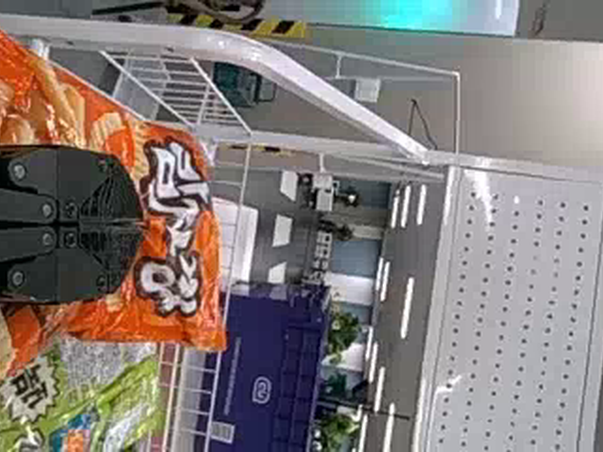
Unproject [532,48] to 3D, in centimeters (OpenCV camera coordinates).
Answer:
(112.1, -86.9, 203.1)

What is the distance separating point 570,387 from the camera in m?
0.49

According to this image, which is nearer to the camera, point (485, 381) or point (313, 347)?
point (485, 381)

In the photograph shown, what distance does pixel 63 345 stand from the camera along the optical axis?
0.28 m

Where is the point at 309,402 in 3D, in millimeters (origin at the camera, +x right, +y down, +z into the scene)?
(22, 481, 1116)

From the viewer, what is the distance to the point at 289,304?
1124 millimetres

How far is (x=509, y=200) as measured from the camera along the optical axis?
1.619 feet

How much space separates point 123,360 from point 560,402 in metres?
0.49

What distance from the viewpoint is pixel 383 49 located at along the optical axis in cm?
211.6

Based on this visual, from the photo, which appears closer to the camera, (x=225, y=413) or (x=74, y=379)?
(x=74, y=379)

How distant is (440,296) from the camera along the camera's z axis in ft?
1.62

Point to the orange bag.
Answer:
[191, 326]

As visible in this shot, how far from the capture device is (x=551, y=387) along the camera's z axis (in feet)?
1.60

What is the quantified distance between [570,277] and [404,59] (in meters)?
1.87

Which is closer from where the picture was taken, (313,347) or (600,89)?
(313,347)

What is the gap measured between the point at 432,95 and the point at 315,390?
5.159ft

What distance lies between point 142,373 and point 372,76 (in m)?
1.98

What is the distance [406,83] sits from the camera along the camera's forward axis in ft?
6.81
